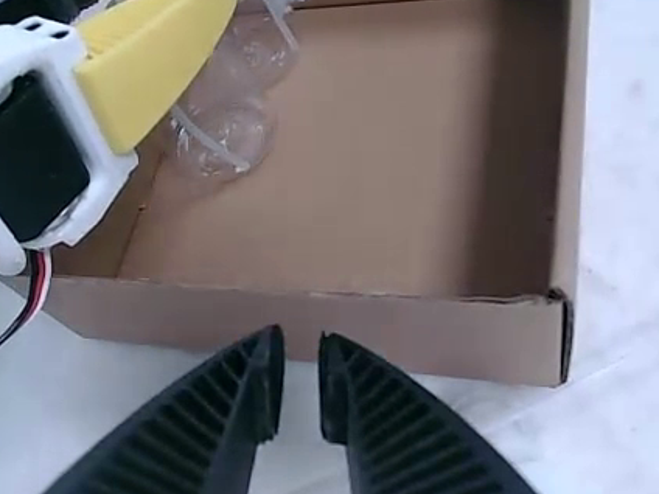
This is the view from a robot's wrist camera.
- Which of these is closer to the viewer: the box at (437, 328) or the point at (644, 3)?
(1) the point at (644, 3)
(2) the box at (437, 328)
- (2) the box at (437, 328)
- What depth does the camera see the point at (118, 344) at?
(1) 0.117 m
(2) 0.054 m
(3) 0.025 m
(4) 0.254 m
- (4) 0.254 m
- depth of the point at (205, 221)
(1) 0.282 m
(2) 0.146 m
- (1) 0.282 m
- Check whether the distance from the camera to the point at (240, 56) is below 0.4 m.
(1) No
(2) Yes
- (2) Yes
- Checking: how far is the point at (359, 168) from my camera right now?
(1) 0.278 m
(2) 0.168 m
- (1) 0.278 m
